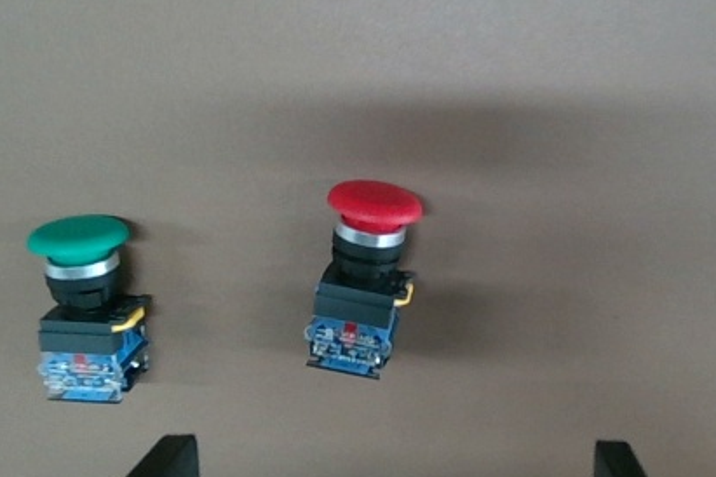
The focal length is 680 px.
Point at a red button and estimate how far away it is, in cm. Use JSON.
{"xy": [375, 208], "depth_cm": 27.0}
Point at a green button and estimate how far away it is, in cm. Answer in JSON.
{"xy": [84, 239], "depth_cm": 27.8}
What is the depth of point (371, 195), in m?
0.278
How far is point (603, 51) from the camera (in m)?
0.273
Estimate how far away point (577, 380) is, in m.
0.314
